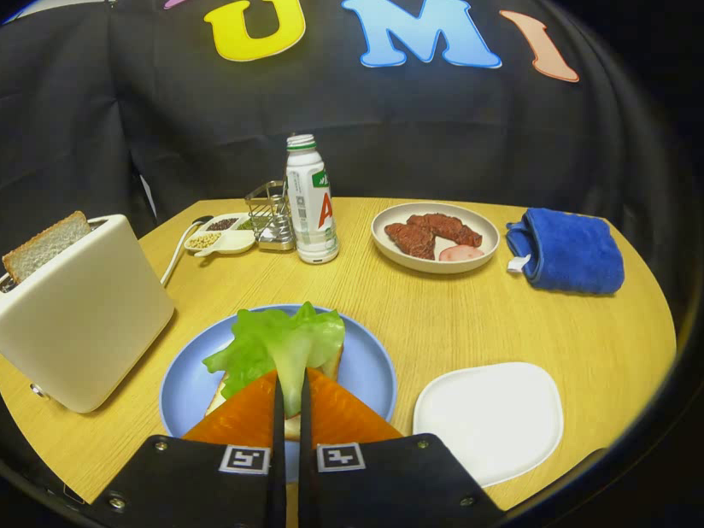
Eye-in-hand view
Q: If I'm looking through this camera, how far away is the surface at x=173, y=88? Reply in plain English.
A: The surface at x=173, y=88 is at a depth of 56.2 cm.
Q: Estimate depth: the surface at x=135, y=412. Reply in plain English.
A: The estimated depth of the surface at x=135, y=412 from the camera is 17.7 cm.
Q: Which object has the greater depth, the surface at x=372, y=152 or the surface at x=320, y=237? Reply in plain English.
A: Comparing how far the surface at x=372, y=152 and the surface at x=320, y=237 are from the camera, the farther is the surface at x=372, y=152.
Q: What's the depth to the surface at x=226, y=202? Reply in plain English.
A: The scene depth at the surface at x=226, y=202 is 75.0 cm.
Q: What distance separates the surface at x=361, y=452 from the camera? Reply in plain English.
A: Judging by eye, the surface at x=361, y=452 is 6.6 cm from the camera.
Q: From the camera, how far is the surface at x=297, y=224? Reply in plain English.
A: In this image, the depth of the surface at x=297, y=224 is roughly 39.8 cm.
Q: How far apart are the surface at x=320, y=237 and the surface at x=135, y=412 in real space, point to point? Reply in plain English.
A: The Euclidean distance from the surface at x=320, y=237 to the surface at x=135, y=412 measures 35.3 cm.
